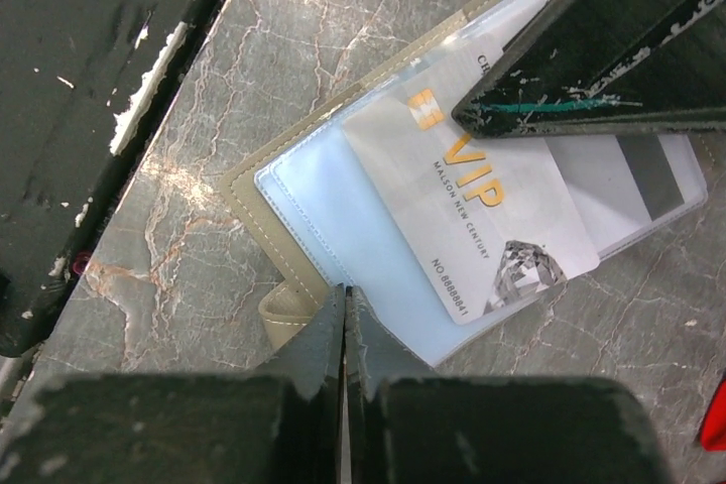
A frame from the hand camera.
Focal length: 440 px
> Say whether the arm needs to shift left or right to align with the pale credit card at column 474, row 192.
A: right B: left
A
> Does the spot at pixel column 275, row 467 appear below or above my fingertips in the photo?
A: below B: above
A
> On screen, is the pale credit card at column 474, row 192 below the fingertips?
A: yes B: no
B
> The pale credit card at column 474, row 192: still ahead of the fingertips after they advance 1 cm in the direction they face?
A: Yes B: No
A
